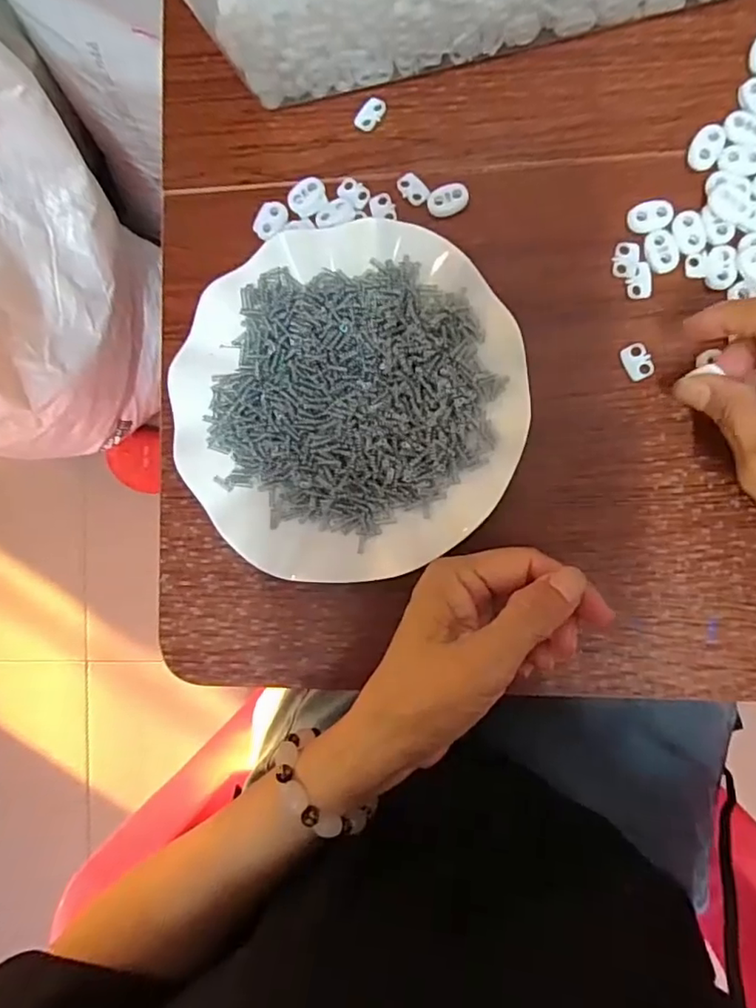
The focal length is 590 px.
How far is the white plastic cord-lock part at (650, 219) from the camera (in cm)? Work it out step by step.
Opposite edges: (626, 224), (674, 209)
True size ≈ 2.6 cm
Size in pixels = √((674 - 626)² + (224 - 209)²) = 50 px
Depth = focal length · true size / size in pixels = 590 · 2.6 / 50 = 30.7 cm
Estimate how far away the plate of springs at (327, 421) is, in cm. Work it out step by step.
Opposite edges: (357, 219), (357, 584)
True size ≈ 19.7 cm
Size in pixels = 584 - 219 = 365 px
Depth = focal length · true size / size in pixels = 590 · 19.7 / 365 = 31.8 cm
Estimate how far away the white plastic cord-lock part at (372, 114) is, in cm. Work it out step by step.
Opposite edges: (381, 98), (359, 130)
True size ≈ 2.2 cm
Size in pixels = √((381 - 359)² + (130 - 98)²) = 39 px
Depth = focal length · true size / size in pixels = 590 · 2.2 / 39 = 33.3 cm
